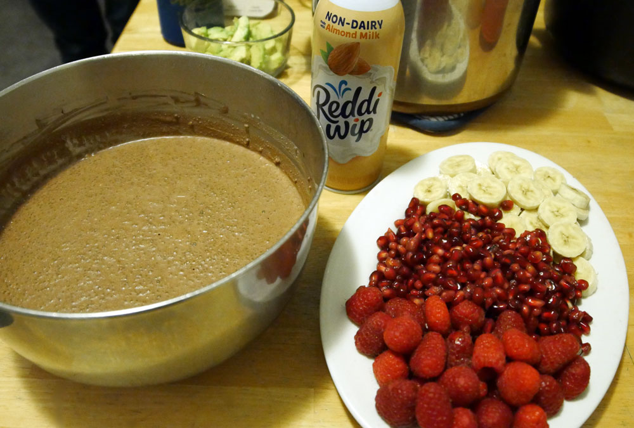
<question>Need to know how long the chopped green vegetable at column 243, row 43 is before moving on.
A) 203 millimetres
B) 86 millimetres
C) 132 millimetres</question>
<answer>B</answer>
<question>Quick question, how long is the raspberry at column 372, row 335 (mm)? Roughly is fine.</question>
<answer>25 millimetres</answer>
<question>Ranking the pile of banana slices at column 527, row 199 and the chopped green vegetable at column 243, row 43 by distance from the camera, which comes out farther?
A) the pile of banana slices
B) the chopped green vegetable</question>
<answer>B</answer>
